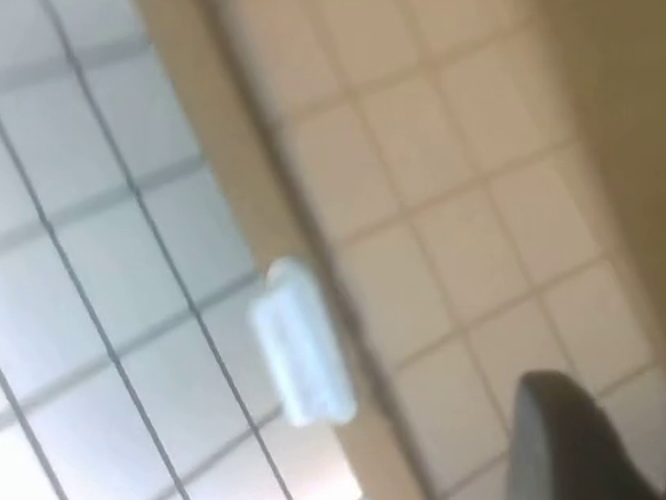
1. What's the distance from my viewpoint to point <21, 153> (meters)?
approx. 0.33 m
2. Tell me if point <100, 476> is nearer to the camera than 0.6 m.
yes
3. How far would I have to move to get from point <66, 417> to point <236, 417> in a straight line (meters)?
approx. 0.07 m
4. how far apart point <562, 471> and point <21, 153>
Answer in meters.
approx. 0.27 m
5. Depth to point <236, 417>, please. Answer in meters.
approx. 0.35 m
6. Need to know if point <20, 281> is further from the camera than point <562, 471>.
yes
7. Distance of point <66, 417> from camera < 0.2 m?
no
